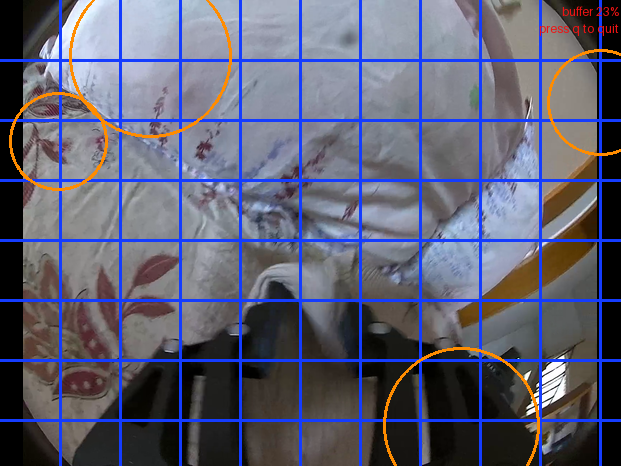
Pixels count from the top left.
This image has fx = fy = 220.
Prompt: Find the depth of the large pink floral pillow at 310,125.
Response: 115 millimetres.

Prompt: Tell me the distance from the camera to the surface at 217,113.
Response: 103 millimetres.

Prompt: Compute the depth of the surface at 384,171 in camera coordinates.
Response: 149 millimetres.

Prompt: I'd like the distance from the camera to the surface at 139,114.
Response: 93 millimetres.

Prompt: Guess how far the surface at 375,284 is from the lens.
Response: 262 millimetres.

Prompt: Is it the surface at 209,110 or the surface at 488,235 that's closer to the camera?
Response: The surface at 209,110.

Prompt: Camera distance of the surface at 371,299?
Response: 250 millimetres.

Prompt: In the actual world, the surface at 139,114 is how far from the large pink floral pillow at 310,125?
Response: 112 millimetres.

